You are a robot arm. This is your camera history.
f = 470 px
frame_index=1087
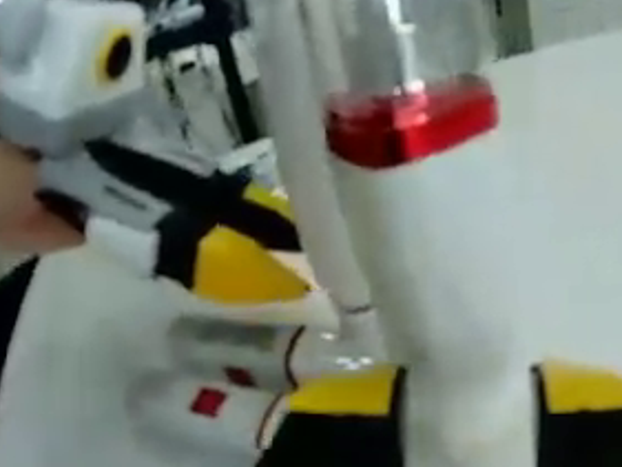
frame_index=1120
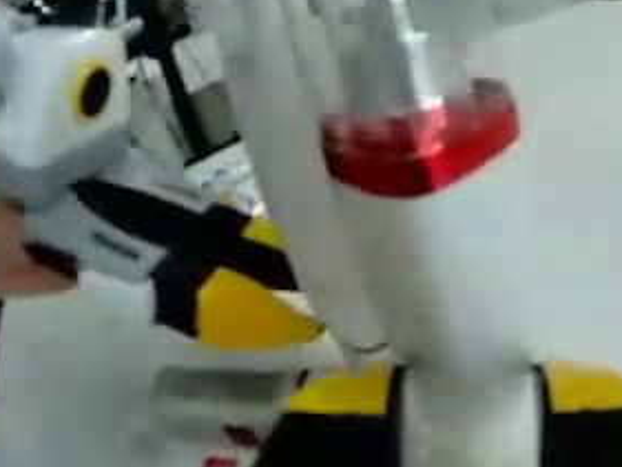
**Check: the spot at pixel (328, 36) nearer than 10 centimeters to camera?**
Yes.

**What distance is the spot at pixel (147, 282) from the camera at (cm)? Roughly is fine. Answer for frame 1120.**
Approx. 17 centimeters.

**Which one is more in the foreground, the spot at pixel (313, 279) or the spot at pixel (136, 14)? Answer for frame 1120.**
The spot at pixel (313, 279).

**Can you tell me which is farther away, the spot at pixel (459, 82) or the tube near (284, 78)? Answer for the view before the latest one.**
The tube near (284, 78).

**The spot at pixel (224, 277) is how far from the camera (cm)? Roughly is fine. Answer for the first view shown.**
Approx. 19 centimeters.

